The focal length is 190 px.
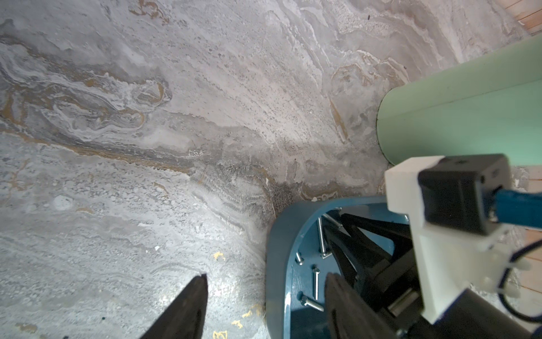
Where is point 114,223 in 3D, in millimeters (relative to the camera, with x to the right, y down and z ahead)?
(-116, 36, 146)

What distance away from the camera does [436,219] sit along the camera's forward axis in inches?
3.91

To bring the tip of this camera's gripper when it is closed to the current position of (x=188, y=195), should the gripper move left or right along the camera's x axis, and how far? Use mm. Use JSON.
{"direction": "left", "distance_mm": 67}

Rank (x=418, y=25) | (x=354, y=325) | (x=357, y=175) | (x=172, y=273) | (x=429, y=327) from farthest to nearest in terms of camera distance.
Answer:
1. (x=418, y=25)
2. (x=357, y=175)
3. (x=172, y=273)
4. (x=429, y=327)
5. (x=354, y=325)

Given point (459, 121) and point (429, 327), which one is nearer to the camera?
point (429, 327)

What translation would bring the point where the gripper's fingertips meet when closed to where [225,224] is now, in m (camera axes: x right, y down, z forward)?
(-0.038, -0.006, 0.082)

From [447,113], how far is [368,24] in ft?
0.46

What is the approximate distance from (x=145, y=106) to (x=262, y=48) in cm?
11.7

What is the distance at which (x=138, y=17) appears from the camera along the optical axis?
0.480 feet

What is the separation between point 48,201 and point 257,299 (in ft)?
0.61

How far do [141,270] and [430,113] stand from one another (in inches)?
11.65

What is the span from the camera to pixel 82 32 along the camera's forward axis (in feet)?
0.44

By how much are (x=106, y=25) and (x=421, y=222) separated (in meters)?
0.24

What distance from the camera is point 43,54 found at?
128 millimetres

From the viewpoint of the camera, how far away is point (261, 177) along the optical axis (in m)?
0.19

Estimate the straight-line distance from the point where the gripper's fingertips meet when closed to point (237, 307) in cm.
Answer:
11.8

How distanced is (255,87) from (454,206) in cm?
16.5

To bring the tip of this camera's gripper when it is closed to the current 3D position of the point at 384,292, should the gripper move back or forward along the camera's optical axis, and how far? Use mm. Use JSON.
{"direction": "forward", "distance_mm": 35}

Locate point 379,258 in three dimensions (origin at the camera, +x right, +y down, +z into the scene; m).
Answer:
(0.088, 0.062, 0.148)

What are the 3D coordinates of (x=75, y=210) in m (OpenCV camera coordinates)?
(-0.137, 0.025, 0.137)

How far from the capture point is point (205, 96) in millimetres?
167

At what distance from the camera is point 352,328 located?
0.07m

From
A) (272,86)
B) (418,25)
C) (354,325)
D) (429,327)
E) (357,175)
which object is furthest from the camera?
(418,25)

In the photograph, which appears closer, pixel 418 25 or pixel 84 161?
pixel 84 161

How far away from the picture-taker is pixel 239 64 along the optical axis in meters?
0.18

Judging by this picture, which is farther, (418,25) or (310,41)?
(418,25)

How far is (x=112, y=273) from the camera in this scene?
14.6cm
